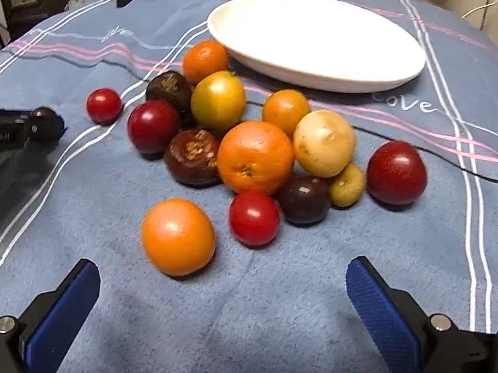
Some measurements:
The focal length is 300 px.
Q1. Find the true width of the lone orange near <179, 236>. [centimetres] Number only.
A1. 3.6

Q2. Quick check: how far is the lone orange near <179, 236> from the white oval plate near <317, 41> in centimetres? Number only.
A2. 30.2

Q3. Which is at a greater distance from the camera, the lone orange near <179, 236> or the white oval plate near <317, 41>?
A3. white oval plate

